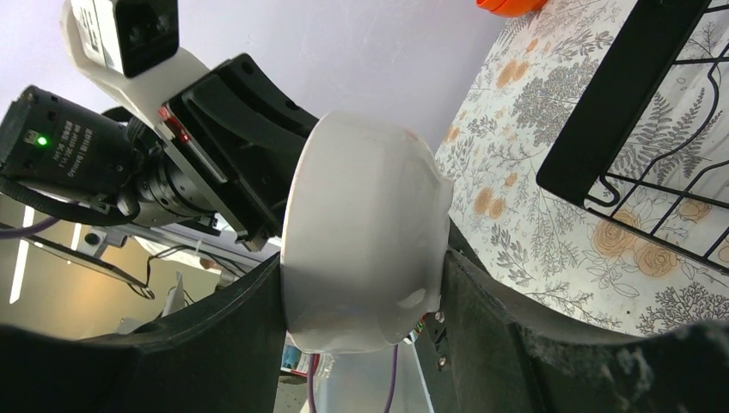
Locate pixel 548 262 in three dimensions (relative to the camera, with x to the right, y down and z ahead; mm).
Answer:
(170, 49, 347)

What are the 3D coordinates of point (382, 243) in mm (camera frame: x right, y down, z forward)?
(5, 11, 123)

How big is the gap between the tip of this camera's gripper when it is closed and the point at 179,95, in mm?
130

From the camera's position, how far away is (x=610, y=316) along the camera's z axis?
271 mm

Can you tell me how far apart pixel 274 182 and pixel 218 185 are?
0.03 meters

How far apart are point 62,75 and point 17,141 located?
0.60 meters

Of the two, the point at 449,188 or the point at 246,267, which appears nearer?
the point at 449,188

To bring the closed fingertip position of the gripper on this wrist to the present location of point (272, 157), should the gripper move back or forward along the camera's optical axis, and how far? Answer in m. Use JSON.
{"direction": "forward", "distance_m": 0.063}

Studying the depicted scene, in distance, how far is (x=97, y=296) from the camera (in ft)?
9.11

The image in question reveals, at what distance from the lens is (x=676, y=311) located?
23.1 cm

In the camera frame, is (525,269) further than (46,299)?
No

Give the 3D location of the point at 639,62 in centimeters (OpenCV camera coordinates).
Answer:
(19.7, -10.8, 26.7)

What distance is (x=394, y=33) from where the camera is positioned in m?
0.70

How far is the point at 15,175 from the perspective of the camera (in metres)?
0.20

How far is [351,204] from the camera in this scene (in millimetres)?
123

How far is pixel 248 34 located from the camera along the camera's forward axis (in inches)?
26.78

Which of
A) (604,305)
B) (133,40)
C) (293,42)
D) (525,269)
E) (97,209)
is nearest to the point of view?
(133,40)

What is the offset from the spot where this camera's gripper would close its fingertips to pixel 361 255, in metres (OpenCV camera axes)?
(-0.001, -0.004, -0.028)

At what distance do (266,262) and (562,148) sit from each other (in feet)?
0.82

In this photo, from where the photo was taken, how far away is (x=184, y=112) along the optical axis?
189 millimetres

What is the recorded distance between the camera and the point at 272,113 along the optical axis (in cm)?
21.2

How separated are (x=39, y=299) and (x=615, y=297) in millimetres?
3666

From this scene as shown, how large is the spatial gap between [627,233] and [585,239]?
3.9 centimetres

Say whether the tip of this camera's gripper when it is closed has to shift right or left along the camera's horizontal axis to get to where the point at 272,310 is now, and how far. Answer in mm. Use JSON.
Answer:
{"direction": "left", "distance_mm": 29}

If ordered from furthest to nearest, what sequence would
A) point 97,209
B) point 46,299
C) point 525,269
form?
point 46,299 → point 525,269 → point 97,209

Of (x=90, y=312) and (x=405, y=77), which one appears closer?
(x=405, y=77)

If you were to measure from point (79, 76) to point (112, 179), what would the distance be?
0.58 m
